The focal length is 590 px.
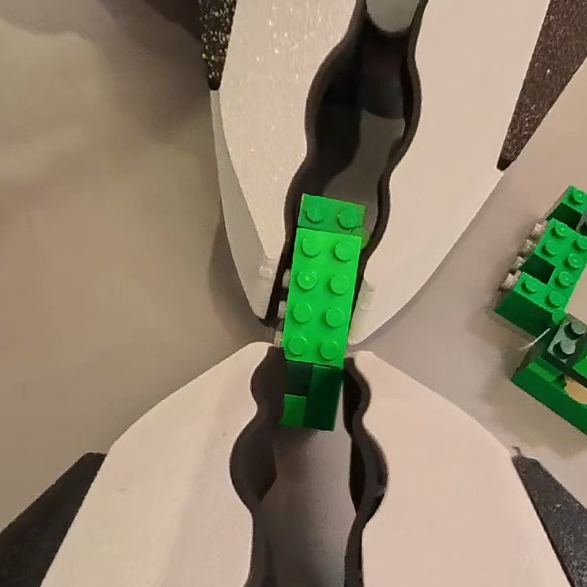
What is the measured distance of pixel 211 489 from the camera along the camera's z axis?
84 mm

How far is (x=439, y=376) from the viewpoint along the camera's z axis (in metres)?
0.17

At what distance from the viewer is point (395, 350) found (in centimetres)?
17.6

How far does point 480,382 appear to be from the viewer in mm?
174

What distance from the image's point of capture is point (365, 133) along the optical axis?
8.61 inches

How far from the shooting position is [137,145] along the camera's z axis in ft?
0.66

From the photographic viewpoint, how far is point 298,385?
0.472ft

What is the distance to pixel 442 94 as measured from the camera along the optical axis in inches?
5.68

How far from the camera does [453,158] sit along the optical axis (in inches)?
5.71
